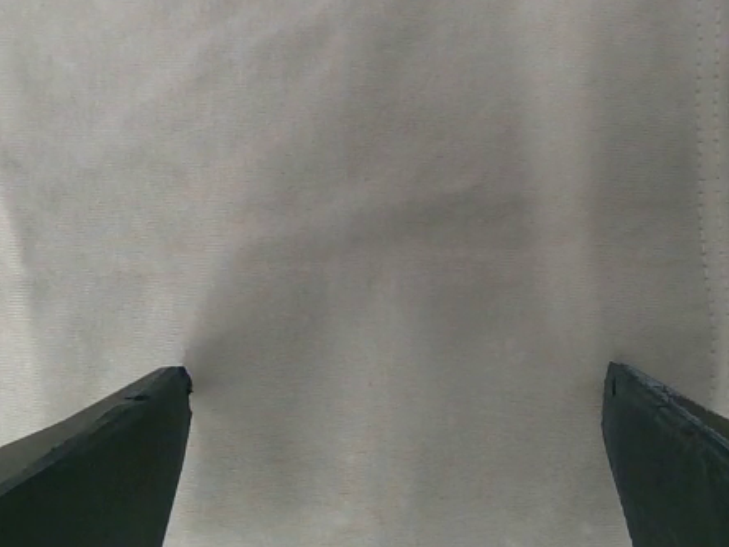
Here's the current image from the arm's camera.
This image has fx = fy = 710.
Estimate how far from the lens the point at (145, 71) is.
(A) 0.729 m (B) 0.156 m (C) 0.261 m (D) 0.436 m
(B)
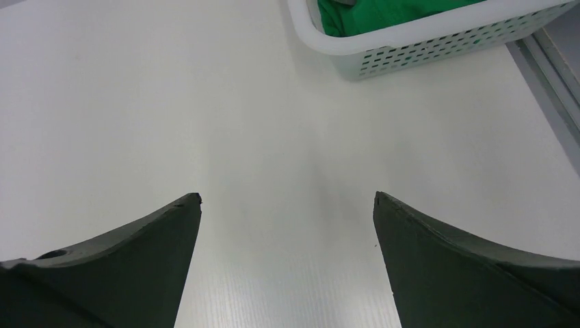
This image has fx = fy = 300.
Estimate how far from the lens the point at (198, 72) is.
(A) 0.088 m (B) 0.351 m (C) 0.176 m
(B)
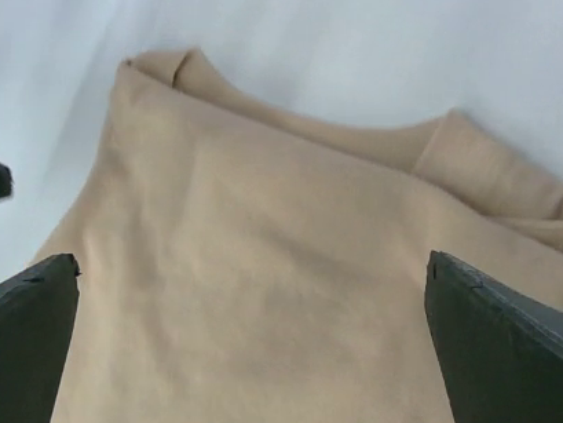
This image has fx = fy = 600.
Estimate how far from the lens the point at (141, 51) is.
(A) 0.167 m (B) 0.344 m (C) 0.081 m (D) 0.040 m
(B)
